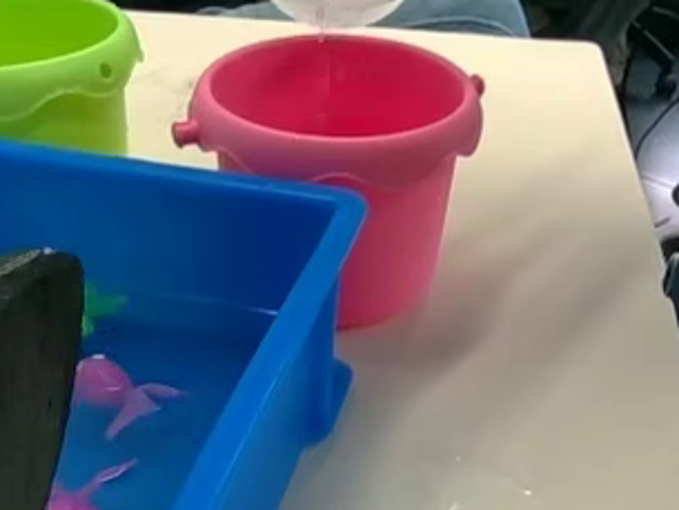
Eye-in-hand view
Comparing the spot at <493, 295> with the spot at <159, 377>, the nearer to the camera is the spot at <159, 377>.
Comparing the spot at <355, 18> with the spot at <346, 152>, the object at greater depth is the spot at <355, 18>.
The segment joining the spot at <125, 499> and the spot at <355, 18> has a length of 8.7in.
The distance from the camera to the spot at <577, 157> is 19.3in.
The depth of the spot at <125, 499> is 10.5in.
The z-distance from the camera to the spot at <444, 448> is 12.0in.
